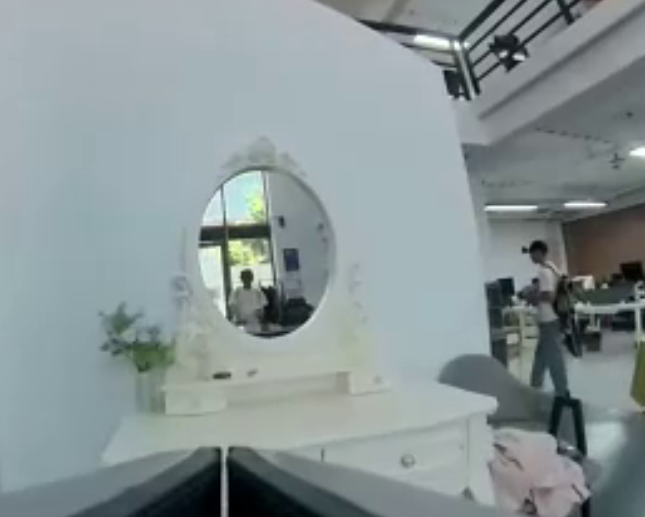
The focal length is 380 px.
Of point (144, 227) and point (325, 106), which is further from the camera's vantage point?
point (325, 106)

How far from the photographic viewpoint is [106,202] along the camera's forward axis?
3.439 feet

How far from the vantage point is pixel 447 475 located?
0.881 metres

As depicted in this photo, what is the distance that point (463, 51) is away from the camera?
141.04 inches

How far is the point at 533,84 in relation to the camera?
2888 mm

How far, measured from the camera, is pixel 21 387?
2.969 feet

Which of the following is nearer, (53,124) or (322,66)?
(53,124)

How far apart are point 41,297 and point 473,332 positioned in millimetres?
1560

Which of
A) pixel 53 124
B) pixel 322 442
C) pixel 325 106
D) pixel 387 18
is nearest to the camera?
pixel 322 442

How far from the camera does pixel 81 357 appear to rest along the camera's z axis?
980 millimetres

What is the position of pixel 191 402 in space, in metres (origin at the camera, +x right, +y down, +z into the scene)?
(-0.348, 0.405, 0.967)

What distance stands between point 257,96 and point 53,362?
1125 millimetres

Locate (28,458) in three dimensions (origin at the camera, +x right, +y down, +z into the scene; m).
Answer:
(-0.896, 0.653, 0.884)

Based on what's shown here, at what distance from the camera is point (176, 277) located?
1098mm

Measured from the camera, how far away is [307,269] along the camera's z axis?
1.286m

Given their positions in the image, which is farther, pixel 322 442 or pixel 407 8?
pixel 407 8

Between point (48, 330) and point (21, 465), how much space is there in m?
0.473

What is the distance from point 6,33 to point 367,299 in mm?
1649

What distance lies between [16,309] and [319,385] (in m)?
0.992

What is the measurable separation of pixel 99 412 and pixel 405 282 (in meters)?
1.119

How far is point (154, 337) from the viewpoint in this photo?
3.154 feet

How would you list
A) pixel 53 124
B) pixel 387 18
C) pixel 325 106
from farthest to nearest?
pixel 387 18 → pixel 325 106 → pixel 53 124

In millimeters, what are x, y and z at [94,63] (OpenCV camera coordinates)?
(-759, -695, 1073)
